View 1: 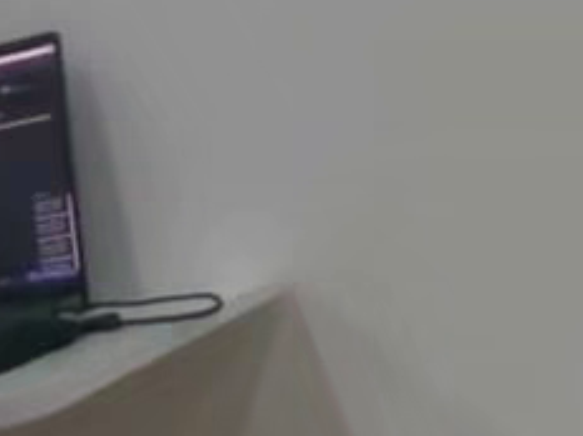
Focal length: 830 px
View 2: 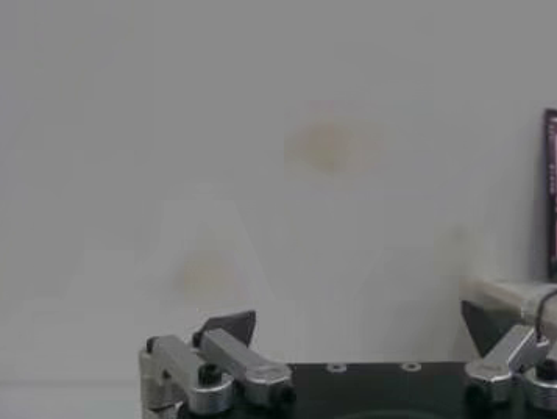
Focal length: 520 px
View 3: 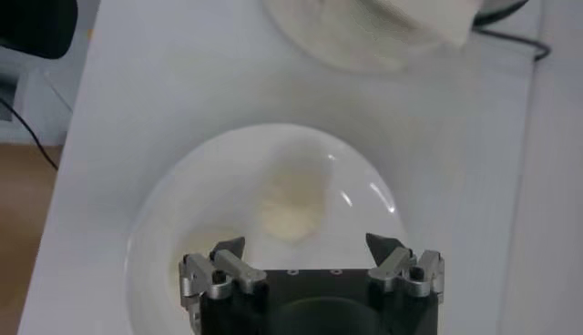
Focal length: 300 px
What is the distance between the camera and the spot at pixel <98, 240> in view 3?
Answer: About 11.9 in
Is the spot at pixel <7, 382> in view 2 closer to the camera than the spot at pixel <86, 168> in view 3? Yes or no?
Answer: No
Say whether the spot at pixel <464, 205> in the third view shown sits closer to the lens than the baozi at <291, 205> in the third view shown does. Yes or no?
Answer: No
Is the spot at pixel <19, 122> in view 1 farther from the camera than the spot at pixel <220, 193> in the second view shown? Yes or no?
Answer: Yes
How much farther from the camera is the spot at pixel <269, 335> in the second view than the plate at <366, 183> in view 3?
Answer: 12.8 in
